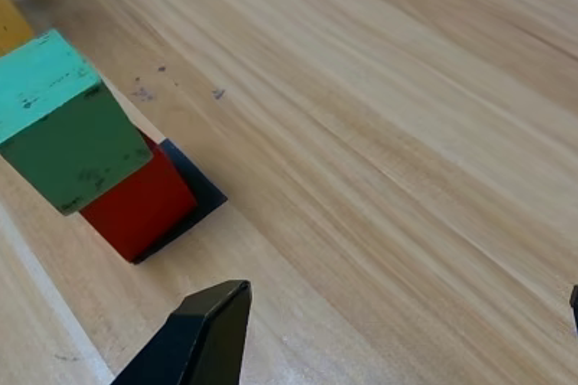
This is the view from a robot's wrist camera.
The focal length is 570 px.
> Should I tell a person facing the camera to turn to their right from the red block @ (x=152, y=199) to find the green block @ (x=41, y=103)?
yes
> After rotating the image 180 degrees, does the green block @ (x=41, y=103) appear to the left of the red block @ (x=152, y=199)?
no
> Suppose a haze effect is added that grows stronger toward the bottom of the picture; which of the green block @ (x=41, y=103) or the red block @ (x=152, y=199) looks hazier?
the red block
